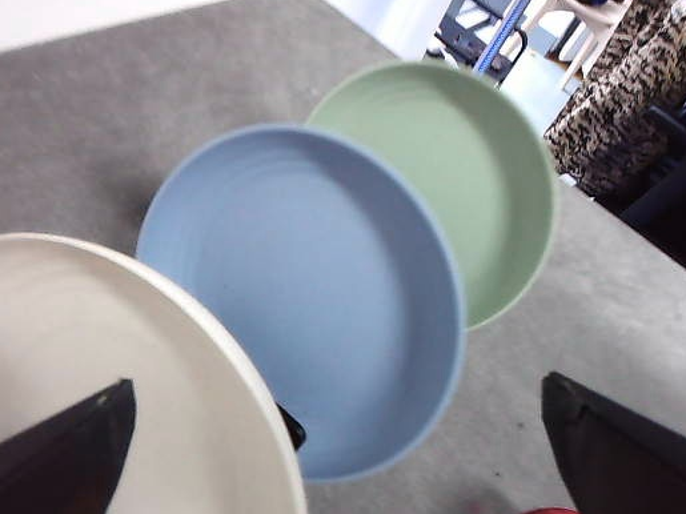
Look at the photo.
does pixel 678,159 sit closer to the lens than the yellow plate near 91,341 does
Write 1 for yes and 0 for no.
0
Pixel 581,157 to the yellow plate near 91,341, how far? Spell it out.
Fifty-seven inches.
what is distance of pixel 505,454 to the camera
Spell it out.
Eighteen inches.
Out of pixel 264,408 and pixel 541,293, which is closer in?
Pixel 264,408.
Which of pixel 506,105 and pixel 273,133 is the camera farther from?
Pixel 506,105.
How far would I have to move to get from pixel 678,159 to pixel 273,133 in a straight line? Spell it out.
Fifty-three inches.
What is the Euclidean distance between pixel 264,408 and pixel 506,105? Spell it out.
Eleven inches.
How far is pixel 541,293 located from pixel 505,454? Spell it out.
Eight inches.
